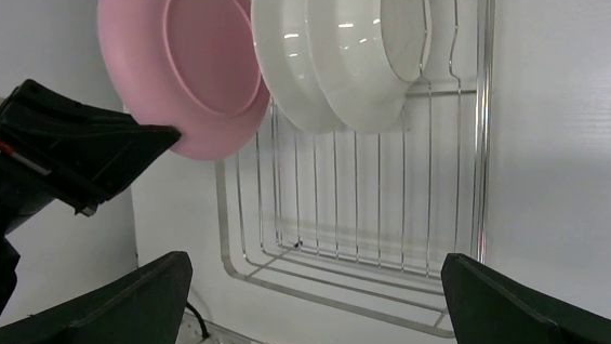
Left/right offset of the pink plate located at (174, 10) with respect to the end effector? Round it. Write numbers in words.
four inches to the left

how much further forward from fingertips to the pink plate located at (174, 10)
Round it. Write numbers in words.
ten inches

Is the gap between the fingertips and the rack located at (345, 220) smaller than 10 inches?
no

